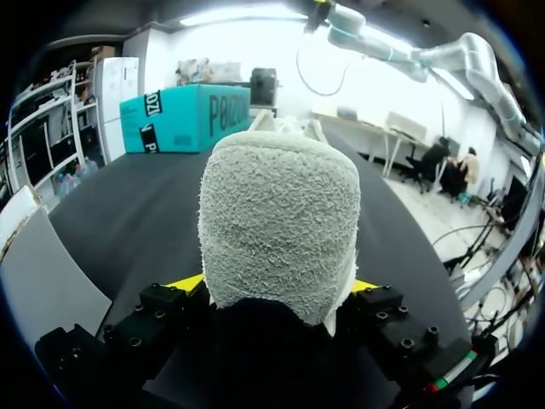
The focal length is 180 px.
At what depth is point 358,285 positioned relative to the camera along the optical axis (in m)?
0.088

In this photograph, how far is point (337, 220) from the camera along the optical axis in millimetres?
60

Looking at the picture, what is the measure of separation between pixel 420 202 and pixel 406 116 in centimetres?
180.7

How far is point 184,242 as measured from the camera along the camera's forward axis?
6.28 inches

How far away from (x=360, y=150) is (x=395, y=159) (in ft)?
2.543

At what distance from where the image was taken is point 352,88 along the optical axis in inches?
91.74

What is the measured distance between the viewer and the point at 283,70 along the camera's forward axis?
225.9 centimetres

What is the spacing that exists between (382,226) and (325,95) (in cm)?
302.8

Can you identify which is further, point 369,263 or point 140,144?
point 140,144

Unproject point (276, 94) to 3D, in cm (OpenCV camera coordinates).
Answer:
(4.4, -174.0, 231.0)

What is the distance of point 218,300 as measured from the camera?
71 mm

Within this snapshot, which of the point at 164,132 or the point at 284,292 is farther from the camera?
the point at 164,132

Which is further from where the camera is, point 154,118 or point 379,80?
point 379,80

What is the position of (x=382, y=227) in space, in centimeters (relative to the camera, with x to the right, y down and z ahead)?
(14.7, 2.3, 21.0)

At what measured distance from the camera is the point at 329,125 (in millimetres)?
2759

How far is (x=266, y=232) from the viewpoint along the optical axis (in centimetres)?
6.1

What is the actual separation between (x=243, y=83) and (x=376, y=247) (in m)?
2.841
